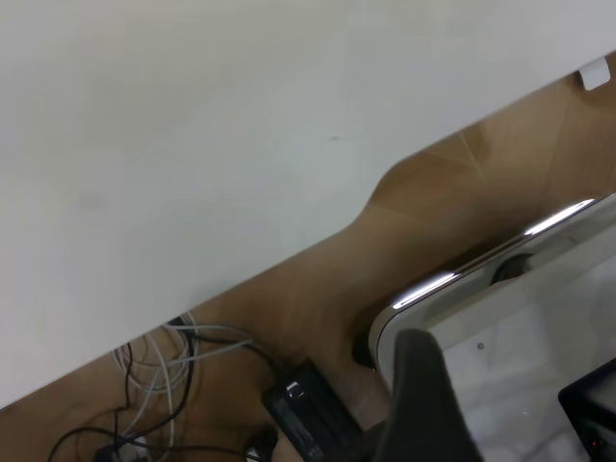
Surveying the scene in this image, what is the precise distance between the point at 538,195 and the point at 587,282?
626 mm

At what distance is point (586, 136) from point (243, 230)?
1.116 meters

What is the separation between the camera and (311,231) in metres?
0.423

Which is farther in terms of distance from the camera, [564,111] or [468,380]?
[564,111]

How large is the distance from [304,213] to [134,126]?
0.440 feet

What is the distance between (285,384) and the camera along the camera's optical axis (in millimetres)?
1163

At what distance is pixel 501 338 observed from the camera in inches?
27.56

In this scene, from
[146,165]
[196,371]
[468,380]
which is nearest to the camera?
[146,165]

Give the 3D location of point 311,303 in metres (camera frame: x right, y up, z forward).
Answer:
(-0.007, -0.139, 1.245)

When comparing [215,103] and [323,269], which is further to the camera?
[323,269]

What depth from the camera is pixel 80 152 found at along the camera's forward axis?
1.359 feet

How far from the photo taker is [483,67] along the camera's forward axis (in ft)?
1.414

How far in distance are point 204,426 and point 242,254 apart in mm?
913

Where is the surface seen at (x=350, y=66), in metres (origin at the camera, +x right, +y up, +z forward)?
(0.026, 0.124, 0.426)

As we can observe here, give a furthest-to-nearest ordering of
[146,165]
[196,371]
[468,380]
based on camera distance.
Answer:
[196,371], [468,380], [146,165]

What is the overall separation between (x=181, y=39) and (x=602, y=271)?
550mm

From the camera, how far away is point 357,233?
125.8 centimetres

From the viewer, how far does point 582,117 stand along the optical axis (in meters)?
1.306

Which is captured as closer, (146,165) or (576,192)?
(146,165)

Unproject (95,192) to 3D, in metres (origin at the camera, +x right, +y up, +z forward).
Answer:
(-0.153, 0.032, 0.415)

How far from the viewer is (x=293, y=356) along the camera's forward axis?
1.241 m

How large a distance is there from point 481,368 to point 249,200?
1.342 feet

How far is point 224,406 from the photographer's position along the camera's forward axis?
1.233 meters
